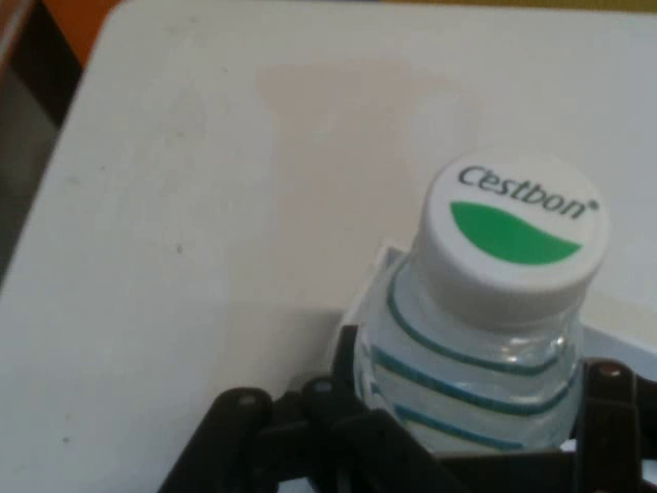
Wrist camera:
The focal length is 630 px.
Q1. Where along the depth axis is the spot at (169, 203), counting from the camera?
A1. about 35.6 cm

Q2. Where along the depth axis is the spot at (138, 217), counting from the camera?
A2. about 35.3 cm

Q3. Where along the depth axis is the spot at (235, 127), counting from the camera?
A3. about 38.0 cm

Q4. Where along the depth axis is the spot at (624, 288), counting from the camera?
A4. about 31.5 cm

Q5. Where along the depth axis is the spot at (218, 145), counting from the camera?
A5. about 37.4 cm

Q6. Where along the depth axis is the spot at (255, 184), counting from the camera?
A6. about 36.0 cm

